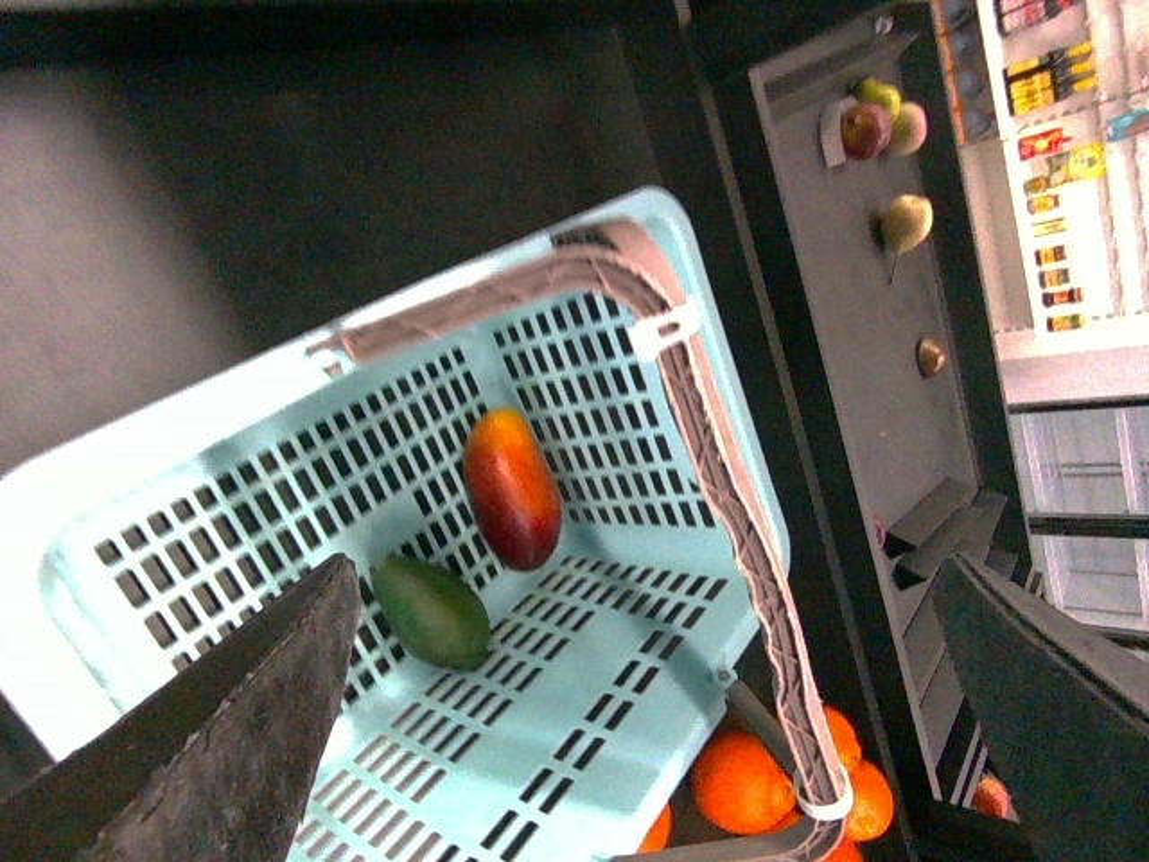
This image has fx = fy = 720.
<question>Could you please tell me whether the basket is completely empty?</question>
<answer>No, the basket is not empty.</answer>
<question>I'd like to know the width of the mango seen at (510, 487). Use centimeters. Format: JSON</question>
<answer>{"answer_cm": 6.0}</answer>
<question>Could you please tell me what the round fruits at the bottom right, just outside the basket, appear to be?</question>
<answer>Oranges</answer>
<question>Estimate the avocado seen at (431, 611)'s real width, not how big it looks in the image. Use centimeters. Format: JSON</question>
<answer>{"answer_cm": 5.4}</answer>
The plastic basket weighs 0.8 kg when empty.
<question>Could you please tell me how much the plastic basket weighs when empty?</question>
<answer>0.8 kg</answer>
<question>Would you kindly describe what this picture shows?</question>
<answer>A pale plastic basket holding a red-orange fruit and a green fruit is seen between the dark gripper fingers, with oranges beside it and a shop-like display of fruit and packaged goods in the background.</answer>
